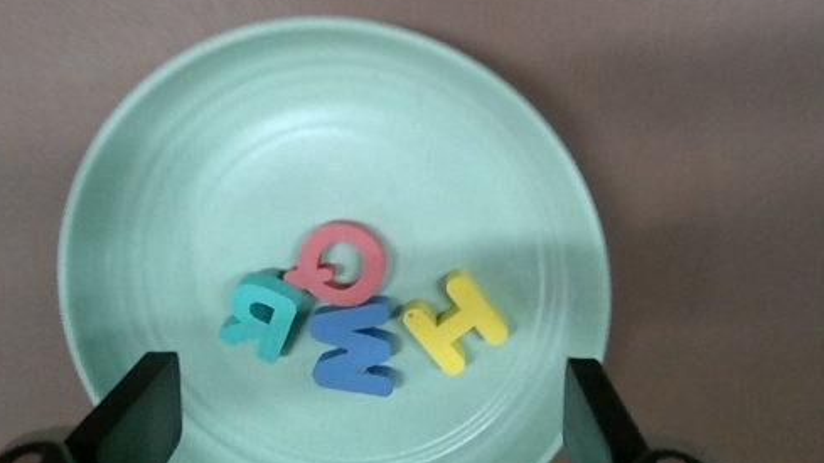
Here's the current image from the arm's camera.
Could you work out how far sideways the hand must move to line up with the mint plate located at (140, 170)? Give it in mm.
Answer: left: 94
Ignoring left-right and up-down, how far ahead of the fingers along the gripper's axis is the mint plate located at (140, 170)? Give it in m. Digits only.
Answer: 0.088
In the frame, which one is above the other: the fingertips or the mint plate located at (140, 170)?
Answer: the mint plate located at (140, 170)
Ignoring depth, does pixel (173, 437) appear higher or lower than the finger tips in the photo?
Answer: lower
